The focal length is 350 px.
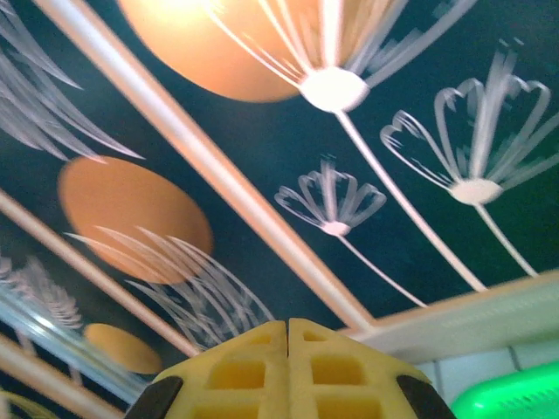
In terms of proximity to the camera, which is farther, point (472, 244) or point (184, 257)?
point (184, 257)

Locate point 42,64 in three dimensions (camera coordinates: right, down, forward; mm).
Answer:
(-257, -162, 370)

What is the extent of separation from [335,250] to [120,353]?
23.21 inches

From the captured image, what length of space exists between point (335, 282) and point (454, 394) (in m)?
0.215

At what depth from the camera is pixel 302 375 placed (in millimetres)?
66

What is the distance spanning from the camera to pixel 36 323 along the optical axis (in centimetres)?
71.3

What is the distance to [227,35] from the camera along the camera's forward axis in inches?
12.07

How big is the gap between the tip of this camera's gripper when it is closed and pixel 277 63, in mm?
276

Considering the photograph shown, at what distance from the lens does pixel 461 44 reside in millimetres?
268

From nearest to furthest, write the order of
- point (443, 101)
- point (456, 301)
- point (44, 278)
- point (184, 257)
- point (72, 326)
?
point (443, 101) < point (456, 301) < point (184, 257) < point (44, 278) < point (72, 326)

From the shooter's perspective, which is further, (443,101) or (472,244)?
(472,244)

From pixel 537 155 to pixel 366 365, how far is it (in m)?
0.327

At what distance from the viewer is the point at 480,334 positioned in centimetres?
44.7

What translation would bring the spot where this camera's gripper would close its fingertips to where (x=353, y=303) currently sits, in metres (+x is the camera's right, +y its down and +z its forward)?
(0.100, 0.090, 0.380)

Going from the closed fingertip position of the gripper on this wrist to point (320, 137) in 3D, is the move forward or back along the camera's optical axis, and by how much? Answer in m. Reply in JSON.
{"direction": "forward", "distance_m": 0.250}

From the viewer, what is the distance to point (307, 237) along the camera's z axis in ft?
1.392

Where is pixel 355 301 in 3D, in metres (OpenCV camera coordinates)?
(0.105, 0.121, 0.470)

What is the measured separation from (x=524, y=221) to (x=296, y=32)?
0.941ft

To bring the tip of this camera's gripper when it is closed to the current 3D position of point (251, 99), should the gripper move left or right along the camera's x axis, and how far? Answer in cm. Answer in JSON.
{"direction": "left", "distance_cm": 3.0}

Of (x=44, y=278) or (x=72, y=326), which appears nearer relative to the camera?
(x=44, y=278)

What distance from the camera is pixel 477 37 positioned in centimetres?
26.3

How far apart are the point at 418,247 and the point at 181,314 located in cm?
41.2

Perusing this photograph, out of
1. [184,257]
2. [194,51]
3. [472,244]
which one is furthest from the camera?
[184,257]

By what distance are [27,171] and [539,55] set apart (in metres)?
0.594

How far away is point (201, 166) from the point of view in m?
0.399

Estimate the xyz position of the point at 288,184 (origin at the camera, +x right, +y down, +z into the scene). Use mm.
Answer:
(10, -32, 385)

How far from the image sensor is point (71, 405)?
28.18 inches
